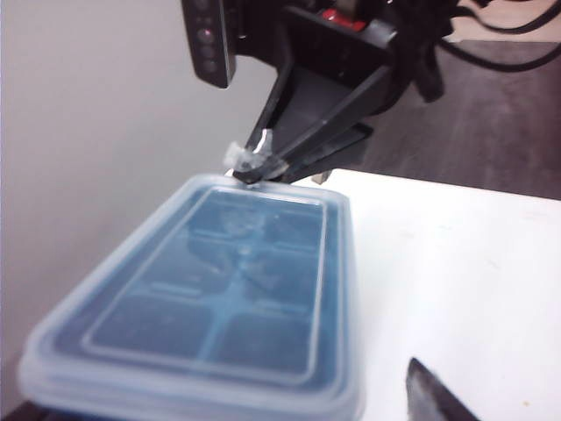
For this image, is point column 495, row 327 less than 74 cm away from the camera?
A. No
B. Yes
B.
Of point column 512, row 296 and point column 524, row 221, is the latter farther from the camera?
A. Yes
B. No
A.
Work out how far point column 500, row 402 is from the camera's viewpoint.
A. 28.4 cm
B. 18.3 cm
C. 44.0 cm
A.
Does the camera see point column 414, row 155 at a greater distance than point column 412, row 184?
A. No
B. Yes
B.
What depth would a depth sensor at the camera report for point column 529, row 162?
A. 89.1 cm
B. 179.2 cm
B.
